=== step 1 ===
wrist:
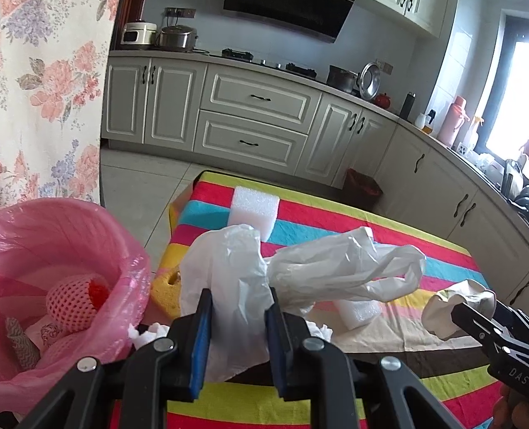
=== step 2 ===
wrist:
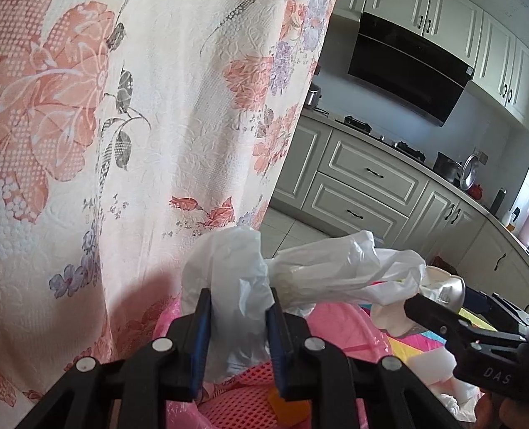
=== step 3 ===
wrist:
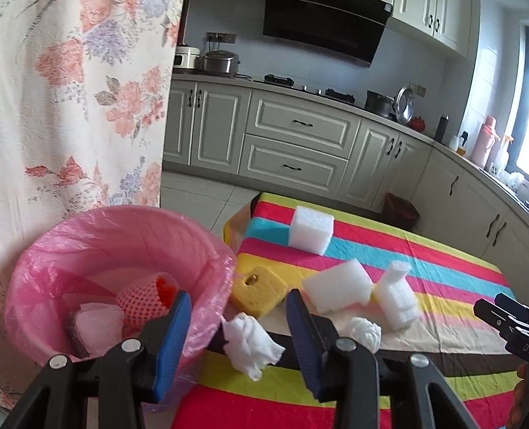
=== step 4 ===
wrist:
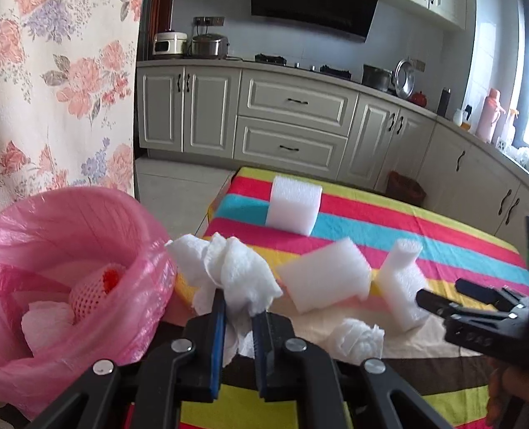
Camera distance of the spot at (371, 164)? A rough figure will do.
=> roughly 165 cm
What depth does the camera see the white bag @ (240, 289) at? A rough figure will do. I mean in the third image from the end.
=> roughly 11 cm
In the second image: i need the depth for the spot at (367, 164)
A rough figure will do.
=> roughly 159 cm
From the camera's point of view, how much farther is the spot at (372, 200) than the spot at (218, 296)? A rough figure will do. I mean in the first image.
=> roughly 151 cm
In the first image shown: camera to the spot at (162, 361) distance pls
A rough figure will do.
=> roughly 7 cm
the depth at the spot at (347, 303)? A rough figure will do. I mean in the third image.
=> roughly 32 cm
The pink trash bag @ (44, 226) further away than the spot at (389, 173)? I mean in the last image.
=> no
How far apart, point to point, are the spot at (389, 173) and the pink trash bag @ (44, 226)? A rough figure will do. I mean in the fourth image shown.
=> roughly 184 cm
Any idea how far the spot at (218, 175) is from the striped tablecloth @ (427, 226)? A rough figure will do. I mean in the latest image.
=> roughly 151 cm
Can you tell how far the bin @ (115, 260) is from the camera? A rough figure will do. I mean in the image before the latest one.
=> roughly 34 cm
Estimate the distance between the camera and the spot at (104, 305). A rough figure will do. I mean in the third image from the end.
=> roughly 15 cm
